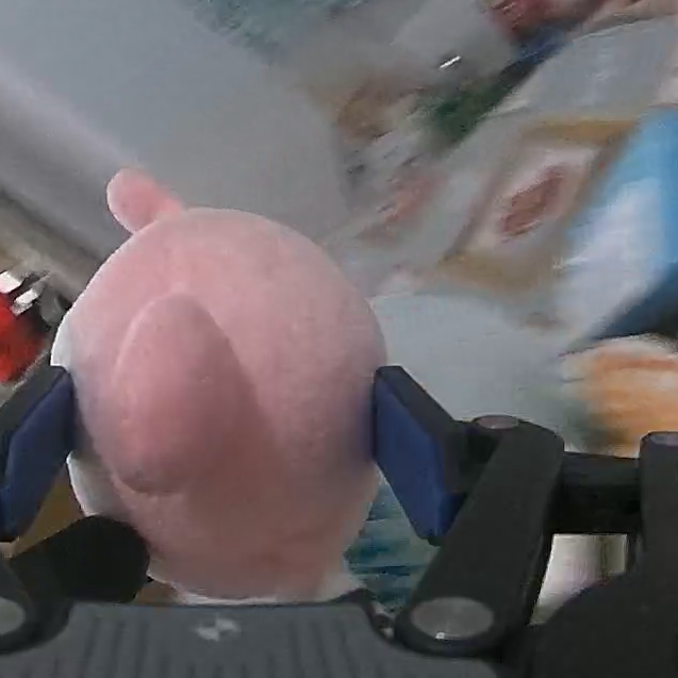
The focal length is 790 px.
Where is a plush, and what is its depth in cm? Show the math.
Pixel: (219, 353)
Endpoints: (55, 363), (370, 430)
Span in the image = sqrt((370 - 55)^2 + (430 - 363)^2) = 322 px
Actual span ≈ 5.3 cm
Depth = focal length * actual span / span in the image = 790 * 5.3 / 322 = 13.0 cm
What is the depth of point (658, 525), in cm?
6.9
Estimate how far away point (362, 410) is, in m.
0.12
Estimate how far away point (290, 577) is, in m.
0.12
